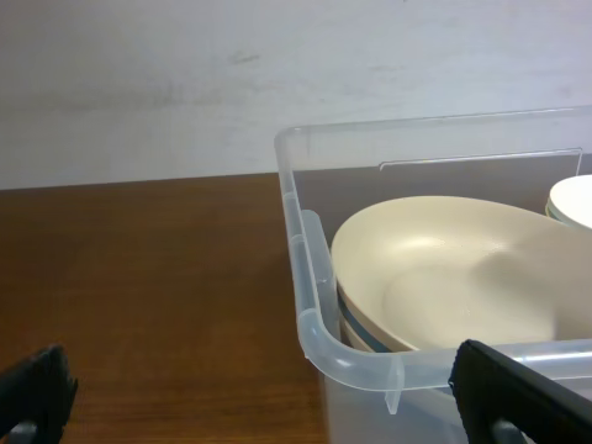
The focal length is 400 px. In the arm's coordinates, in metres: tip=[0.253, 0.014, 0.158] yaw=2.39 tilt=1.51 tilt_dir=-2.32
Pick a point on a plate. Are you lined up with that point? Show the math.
Plate: at (487, 278)
Going straight down, the gripper lands: below the image
Gap right in the image ≈ 0.174 m
Gap up in the image ≈ 0.198 m
Image right, in the arm's axes = (cos(yaw), sin(yaw)) = (cos(2.39), sin(2.39)) = (-0.731, 0.683)
Image up, in the arm's axes = (-sin(yaw), cos(yaw)) = (-0.683, -0.731)
Move = gap right * image right + gap up * image up = 0.174 * (-0.731, 0.683) + 0.198 * (-0.683, -0.731) = (-0.262, -0.026) m
New position = tip + move = (0.253, 0.014) + (-0.262, -0.026) = (-0.009, -0.012) m
Length of the move = sqrt((-0.262)^2 + (-0.026)^2) = 0.263 m
Lined up (within 0.02 m)? 0.263 >= 0.02, so no
